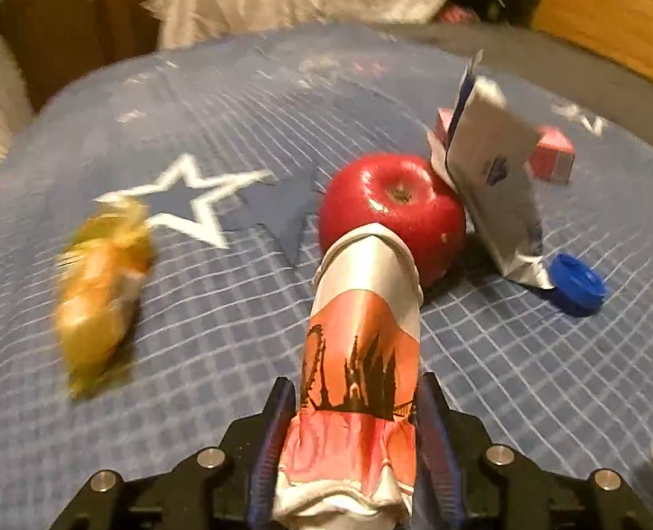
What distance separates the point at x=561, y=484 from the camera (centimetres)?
Depth: 5.6 centimeters.
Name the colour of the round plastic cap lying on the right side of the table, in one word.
Blue
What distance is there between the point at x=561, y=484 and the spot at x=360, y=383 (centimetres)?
About 5.5 centimeters, straight-line.
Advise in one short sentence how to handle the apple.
Grip it gently around its sides so it doesn't bruise or roll away.
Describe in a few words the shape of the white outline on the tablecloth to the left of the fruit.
A five-pointed star
